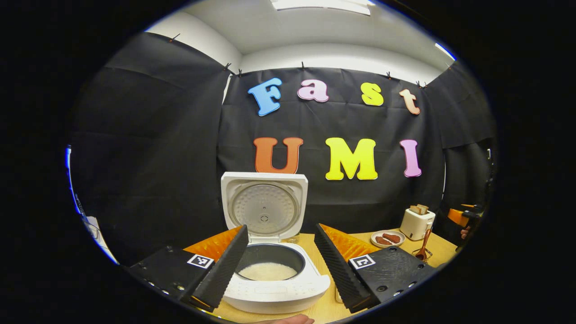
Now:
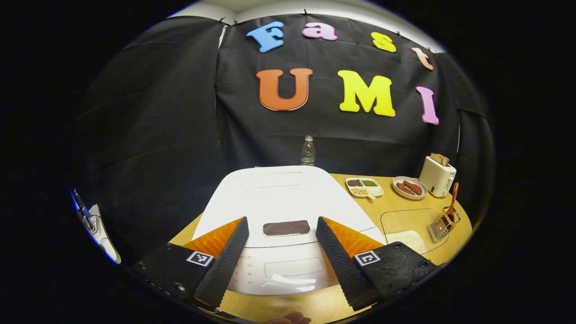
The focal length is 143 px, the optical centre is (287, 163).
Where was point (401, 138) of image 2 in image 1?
[384, 197]
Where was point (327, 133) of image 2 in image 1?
[313, 201]
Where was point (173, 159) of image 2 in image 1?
[173, 209]
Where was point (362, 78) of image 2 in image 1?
[347, 144]
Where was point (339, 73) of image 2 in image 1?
[327, 141]
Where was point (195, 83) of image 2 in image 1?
[199, 143]
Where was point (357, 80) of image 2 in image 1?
[343, 148]
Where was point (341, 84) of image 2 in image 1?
[328, 153]
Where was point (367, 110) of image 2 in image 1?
[351, 176]
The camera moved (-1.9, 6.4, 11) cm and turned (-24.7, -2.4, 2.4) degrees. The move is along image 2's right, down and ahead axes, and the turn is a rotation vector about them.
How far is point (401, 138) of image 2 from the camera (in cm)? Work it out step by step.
Same point in image 1: (384, 197)
Lens distortion: too large to triangulate
Depth by eye ≈ 65.0 cm
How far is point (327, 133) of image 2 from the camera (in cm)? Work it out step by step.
Same point in image 1: (313, 201)
Lens distortion: too large to triangulate
Depth by eye ≈ 74.5 cm
